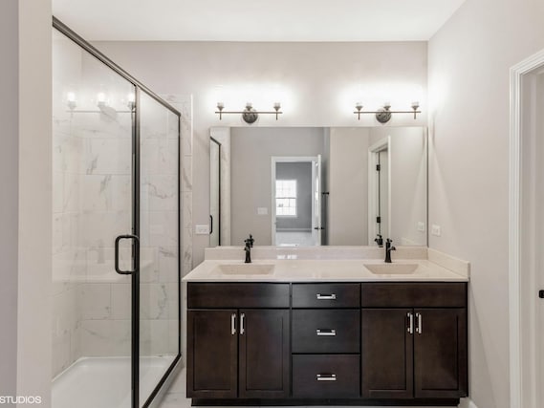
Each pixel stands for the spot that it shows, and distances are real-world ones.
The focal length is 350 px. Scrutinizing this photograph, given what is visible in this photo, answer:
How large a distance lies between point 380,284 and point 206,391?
1353 mm

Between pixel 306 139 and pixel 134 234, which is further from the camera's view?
pixel 306 139

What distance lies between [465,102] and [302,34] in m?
1.33

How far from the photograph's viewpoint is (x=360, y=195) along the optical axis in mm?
2976

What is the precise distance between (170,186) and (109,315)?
104cm

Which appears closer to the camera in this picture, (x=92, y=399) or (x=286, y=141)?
(x=92, y=399)

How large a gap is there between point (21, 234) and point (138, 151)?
1603mm

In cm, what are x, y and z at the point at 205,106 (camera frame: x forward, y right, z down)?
(296, -57, -82)

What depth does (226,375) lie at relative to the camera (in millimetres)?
2317

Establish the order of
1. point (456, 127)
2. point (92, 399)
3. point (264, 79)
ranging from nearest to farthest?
1. point (92, 399)
2. point (456, 127)
3. point (264, 79)

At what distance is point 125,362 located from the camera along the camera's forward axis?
7.17 feet

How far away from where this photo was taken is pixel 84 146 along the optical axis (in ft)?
7.16

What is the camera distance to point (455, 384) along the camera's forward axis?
2.32 m

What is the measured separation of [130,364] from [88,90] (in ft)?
5.64

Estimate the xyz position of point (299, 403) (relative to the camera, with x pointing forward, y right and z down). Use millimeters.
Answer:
(2410, 190, 1372)

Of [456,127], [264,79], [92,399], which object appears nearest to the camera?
[92,399]

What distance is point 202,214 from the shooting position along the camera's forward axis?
9.72 feet

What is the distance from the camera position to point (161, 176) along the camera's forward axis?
8.70 ft

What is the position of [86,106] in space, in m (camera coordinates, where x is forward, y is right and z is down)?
(2.21, -1.18, -0.62)

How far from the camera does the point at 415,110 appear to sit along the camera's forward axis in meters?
2.95

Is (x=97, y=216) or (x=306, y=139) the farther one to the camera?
(x=306, y=139)

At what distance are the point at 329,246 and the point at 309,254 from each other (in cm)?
18

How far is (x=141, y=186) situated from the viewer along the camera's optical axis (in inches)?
90.5
